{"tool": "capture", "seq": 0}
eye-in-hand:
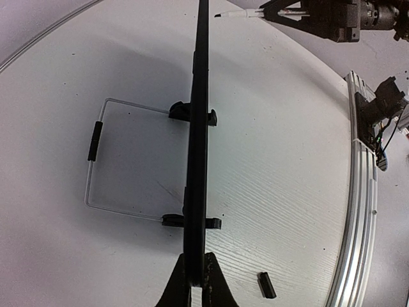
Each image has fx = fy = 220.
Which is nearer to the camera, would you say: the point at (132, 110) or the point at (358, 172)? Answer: the point at (132, 110)
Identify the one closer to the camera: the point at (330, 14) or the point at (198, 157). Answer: the point at (198, 157)
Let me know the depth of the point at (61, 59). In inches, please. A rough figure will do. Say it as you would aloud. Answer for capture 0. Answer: twelve inches
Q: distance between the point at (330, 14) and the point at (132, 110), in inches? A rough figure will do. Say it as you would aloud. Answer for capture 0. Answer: twelve inches
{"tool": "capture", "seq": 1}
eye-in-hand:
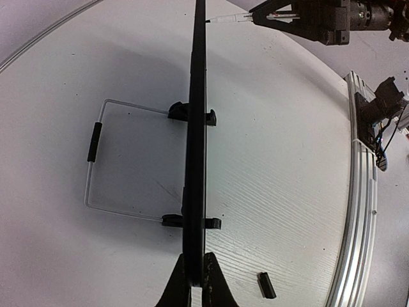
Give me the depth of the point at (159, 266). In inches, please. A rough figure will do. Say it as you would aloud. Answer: nine inches
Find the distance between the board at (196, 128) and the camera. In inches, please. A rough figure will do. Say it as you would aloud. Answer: three inches
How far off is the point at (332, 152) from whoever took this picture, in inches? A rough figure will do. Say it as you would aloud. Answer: sixteen inches
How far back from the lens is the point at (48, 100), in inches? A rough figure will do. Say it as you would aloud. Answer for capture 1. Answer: eleven inches
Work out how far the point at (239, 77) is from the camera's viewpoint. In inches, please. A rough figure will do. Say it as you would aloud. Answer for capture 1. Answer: sixteen inches
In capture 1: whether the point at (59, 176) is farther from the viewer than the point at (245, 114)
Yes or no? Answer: no
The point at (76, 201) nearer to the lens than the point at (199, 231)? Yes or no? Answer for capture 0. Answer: no
